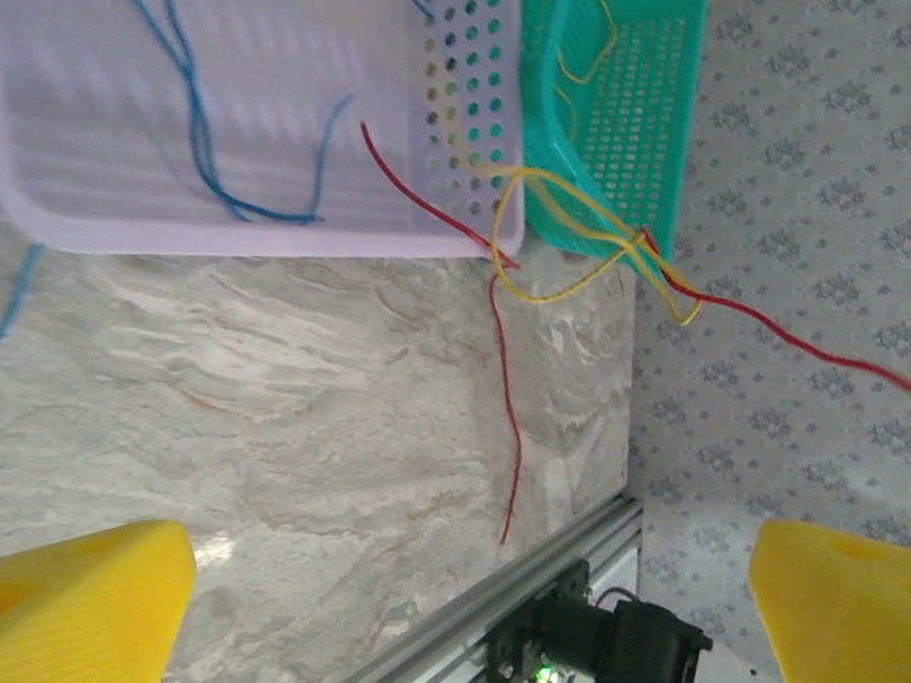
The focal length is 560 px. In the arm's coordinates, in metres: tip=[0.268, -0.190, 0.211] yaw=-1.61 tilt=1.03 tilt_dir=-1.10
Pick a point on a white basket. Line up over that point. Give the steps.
White basket: pixel (96, 167)
Going straight down, the gripper lands at: (37, 430)
Offset right in the image ≈ 0.019 m
Offset up in the image ≈ 0.103 m
Image right, in the arm's axes = (cos(yaw), sin(yaw)) = (cos(-1.61), sin(-1.61)) = (-0.039, -0.999)
Image up, in the arm's axes = (-sin(yaw), cos(yaw)) = (0.999, -0.039)
Move = offset right × image right + offset up × image up = 0.019 × (-0.039, -0.999) + 0.103 × (0.999, -0.039) = (0.102, -0.023) m
Target = tip + move = (0.268, -0.190) + (0.102, -0.023) = (0.370, -0.213) m
Length of the move = √(0.102² + (-0.023)²) = 0.105 m
Lined up already (within 0.02 m)? 0.105 ≥ 0.02, so no
